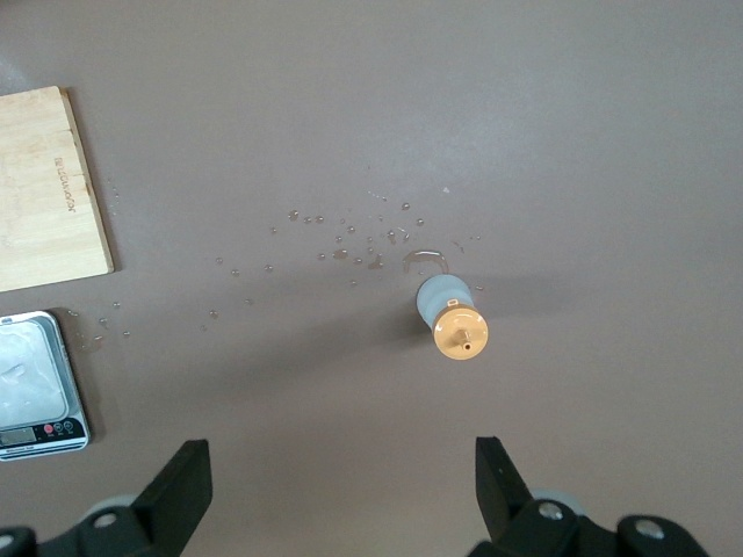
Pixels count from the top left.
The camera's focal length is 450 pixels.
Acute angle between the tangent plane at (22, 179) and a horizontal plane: 1 deg
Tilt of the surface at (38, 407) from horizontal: 4 deg
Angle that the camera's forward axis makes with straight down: 10 deg
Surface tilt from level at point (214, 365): 0 deg
